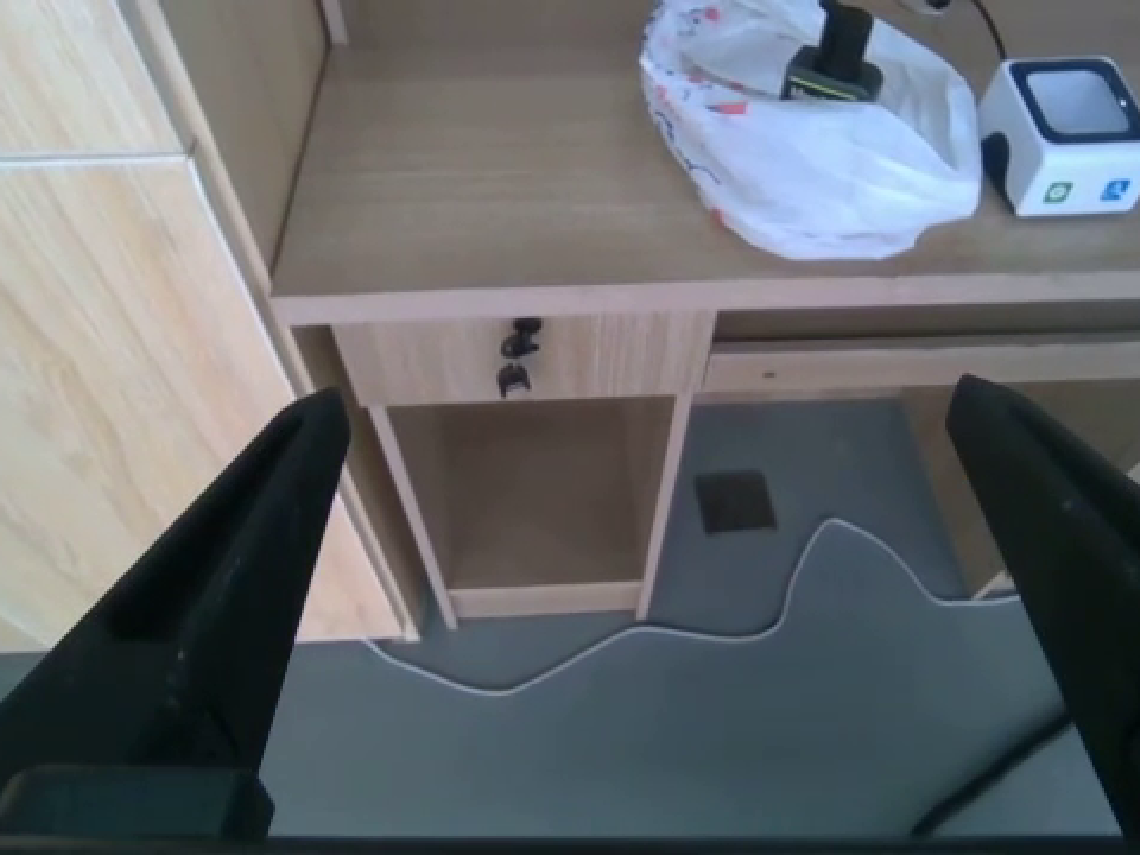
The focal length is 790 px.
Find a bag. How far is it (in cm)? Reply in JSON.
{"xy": [827, 176], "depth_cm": 53.0}
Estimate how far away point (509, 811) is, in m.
0.992
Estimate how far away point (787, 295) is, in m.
0.571
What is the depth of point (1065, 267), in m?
0.579
